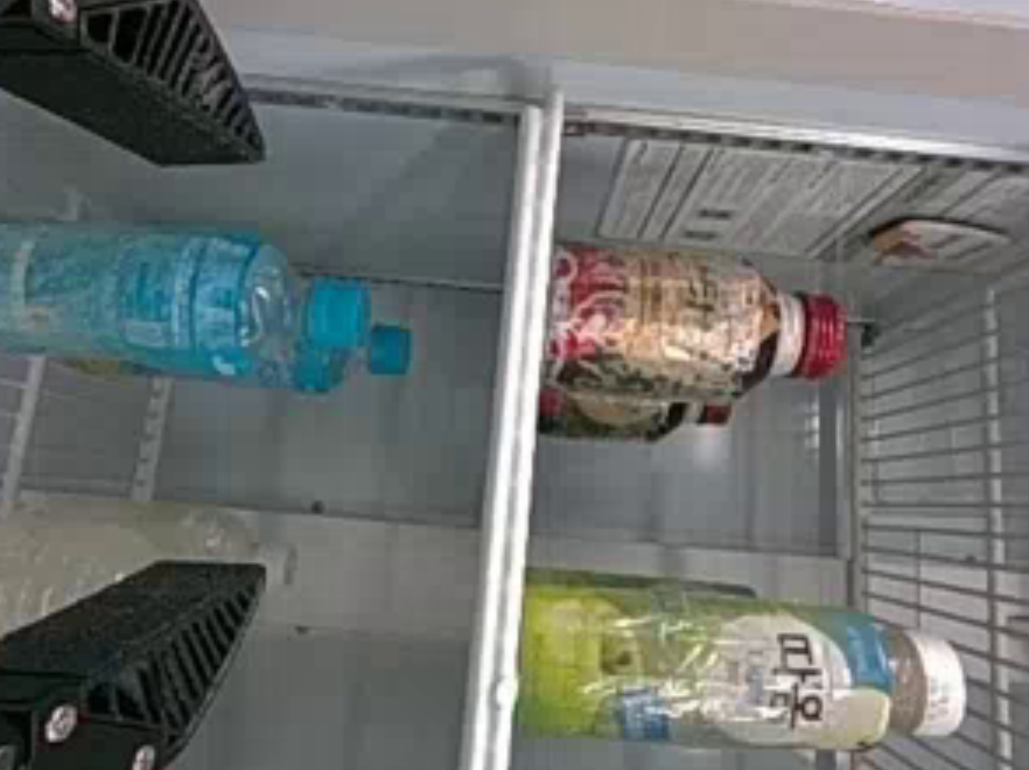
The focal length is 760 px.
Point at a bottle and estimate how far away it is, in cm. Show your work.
Position in the image: (183, 302)
Edge pixels: (147, 370), (165, 231)
Apparent size = √((165 − 147)² + (370 − 231)²) = 140 px
Actual size ≈ 6.2 cm
Depth = focal length × actual size / apparent size = 760 × 6.2 / 140 = 33.7 cm
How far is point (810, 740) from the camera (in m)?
0.280
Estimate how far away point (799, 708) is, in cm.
27.6
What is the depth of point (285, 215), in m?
0.488
